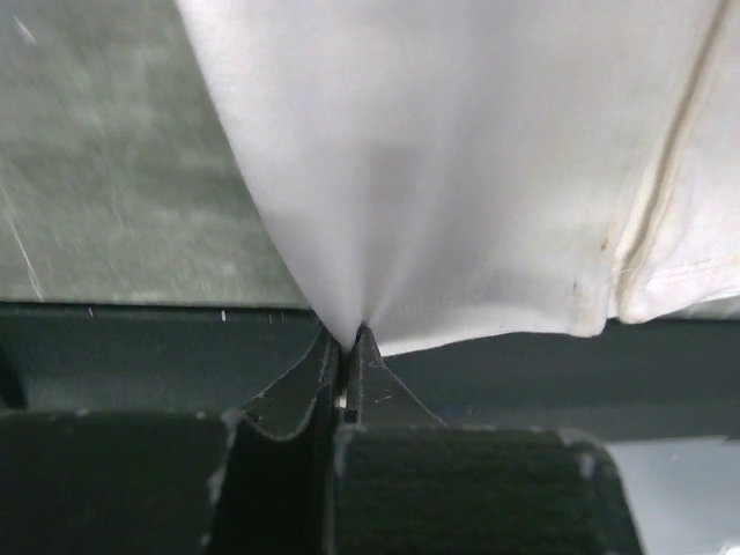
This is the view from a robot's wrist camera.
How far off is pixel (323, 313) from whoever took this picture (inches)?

The depth is 5.8in.

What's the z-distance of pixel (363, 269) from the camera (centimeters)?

I'd estimate 13.8cm.

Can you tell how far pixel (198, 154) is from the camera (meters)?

The camera is 0.111m from pixel (198, 154).

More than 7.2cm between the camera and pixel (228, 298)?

Yes

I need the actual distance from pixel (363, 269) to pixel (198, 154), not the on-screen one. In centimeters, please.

Somewhere around 5.6cm.

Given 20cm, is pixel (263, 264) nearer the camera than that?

Yes

